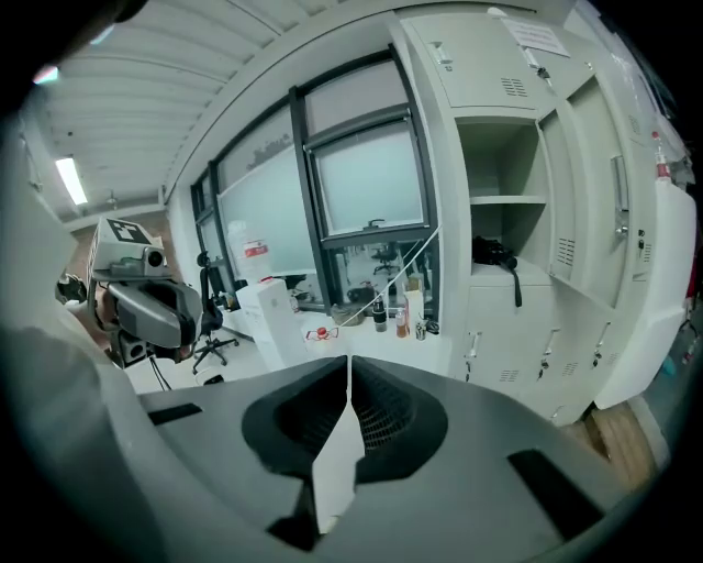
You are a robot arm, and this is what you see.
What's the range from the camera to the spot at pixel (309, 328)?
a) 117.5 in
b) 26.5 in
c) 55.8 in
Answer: c
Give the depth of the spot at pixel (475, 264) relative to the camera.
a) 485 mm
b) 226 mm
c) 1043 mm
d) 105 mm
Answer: a
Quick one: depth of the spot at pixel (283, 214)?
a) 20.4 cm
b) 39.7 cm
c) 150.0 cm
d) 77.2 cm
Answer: c
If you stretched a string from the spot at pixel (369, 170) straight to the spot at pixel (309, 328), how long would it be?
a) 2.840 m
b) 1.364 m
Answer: b
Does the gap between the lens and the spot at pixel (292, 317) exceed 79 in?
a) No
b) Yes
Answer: a
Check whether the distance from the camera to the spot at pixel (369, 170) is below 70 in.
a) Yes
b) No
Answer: a
